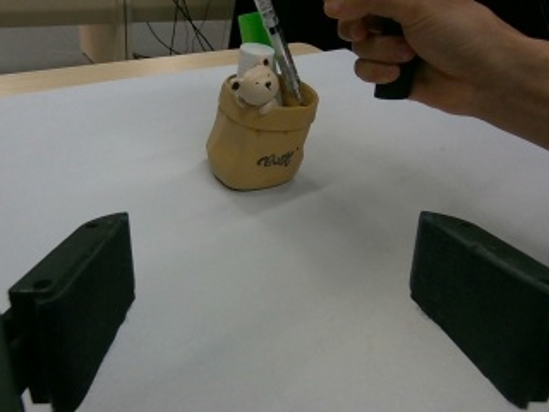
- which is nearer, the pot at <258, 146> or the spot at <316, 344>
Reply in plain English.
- The spot at <316, 344>.
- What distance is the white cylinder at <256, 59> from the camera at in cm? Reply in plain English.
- Somewhere near 26.0 cm.
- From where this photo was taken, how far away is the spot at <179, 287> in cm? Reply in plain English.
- I'd estimate 23.1 cm.
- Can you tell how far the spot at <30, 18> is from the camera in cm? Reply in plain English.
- About 141.9 cm.
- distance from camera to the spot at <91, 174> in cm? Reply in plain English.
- The camera is 29.2 cm from the spot at <91, 174>.
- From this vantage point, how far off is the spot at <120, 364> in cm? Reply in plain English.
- The camera is 18.7 cm from the spot at <120, 364>.
